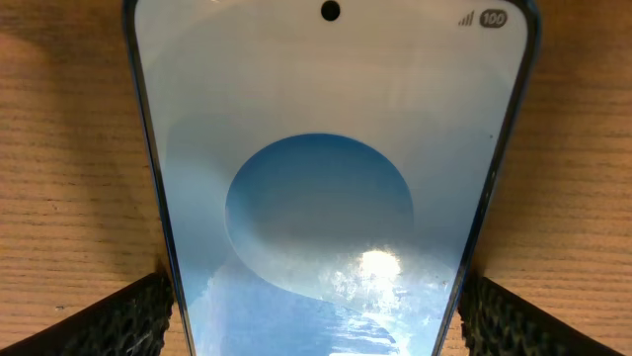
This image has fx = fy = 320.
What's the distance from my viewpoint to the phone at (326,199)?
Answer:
Roughly 7.3 centimetres from the viewpoint.
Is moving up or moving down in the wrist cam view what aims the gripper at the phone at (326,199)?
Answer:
In the picture, up.
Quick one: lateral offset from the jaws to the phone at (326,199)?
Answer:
Something like 0.3 centimetres to the right.
